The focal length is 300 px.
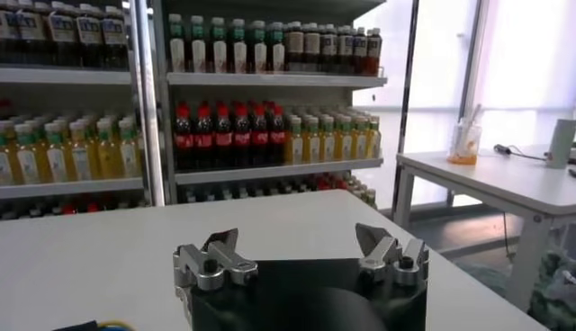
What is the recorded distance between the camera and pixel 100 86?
1.228 meters

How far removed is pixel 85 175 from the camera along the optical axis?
3.280ft

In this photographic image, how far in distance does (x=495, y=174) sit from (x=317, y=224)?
698 millimetres

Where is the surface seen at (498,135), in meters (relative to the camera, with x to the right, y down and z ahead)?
(1.720, -0.279, 2.464)

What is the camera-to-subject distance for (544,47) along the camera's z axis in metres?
2.349

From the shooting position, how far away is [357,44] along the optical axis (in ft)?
3.986

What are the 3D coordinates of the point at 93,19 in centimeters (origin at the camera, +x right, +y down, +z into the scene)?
(-63.1, -47.6, 94.1)

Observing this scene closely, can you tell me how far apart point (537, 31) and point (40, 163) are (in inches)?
125.82

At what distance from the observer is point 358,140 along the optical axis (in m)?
1.286

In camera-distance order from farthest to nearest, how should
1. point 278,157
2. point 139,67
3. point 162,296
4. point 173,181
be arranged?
point 278,157
point 173,181
point 139,67
point 162,296

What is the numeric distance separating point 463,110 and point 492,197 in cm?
162.8

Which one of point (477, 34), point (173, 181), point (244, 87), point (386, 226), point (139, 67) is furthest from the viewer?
point (477, 34)

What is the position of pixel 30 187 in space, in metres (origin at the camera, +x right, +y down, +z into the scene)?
(-0.827, 0.059, 0.936)

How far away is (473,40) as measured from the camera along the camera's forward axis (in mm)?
2064

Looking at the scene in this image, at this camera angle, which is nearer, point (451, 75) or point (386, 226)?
point (386, 226)

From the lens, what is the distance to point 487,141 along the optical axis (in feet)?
8.012

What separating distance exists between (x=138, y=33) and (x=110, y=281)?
74.1cm

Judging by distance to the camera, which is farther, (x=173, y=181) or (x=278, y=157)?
(x=278, y=157)

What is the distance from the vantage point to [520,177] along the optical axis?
2.935ft

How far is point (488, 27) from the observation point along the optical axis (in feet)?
6.961

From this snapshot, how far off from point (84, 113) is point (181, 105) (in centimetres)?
43.9

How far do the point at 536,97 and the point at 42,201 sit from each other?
11.117 ft
